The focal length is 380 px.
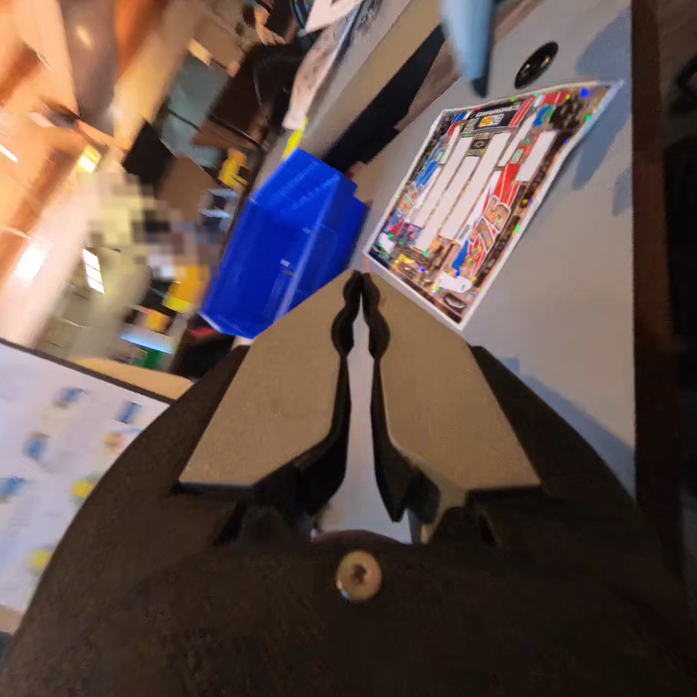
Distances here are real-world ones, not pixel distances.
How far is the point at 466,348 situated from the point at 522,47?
0.316 metres

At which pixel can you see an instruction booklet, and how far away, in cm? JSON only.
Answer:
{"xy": [8, 471], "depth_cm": 57.6}

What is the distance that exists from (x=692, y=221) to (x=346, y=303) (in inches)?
23.44

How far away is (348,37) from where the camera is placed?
47.8 cm

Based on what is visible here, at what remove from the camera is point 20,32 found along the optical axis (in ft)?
13.322

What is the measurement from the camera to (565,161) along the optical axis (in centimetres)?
20.2

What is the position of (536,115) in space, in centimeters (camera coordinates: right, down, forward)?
(12.5, -15.6, 23.1)

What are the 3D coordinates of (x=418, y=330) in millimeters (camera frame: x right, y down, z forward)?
(19, -6, 100)

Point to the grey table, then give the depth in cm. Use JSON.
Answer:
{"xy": [562, 323], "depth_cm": 17.3}

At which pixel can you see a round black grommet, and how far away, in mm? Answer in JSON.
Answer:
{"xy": [535, 63], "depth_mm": 250}

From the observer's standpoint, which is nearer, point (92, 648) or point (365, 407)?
point (92, 648)

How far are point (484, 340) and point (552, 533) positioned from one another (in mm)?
164

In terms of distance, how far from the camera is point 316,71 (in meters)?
0.481

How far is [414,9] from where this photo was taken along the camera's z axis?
299mm

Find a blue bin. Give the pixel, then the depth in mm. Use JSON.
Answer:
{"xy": [288, 245], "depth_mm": 670}

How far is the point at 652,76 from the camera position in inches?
7.21

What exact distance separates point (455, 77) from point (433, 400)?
0.529 metres

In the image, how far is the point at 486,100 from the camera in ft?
0.954

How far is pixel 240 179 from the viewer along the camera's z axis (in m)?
2.033

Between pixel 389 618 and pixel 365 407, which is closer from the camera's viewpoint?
pixel 389 618

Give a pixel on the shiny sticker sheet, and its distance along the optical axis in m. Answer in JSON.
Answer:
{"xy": [489, 201], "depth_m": 0.248}
